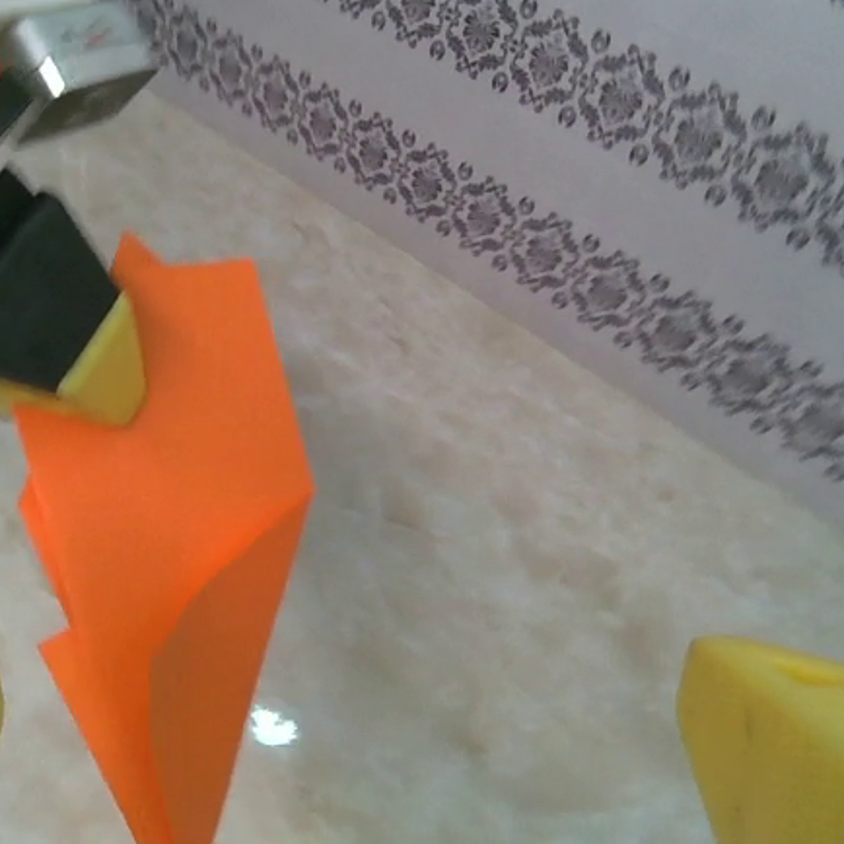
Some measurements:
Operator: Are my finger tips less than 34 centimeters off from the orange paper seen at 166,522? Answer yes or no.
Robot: yes
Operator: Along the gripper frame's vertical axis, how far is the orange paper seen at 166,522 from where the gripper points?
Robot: down 6.1 centimeters
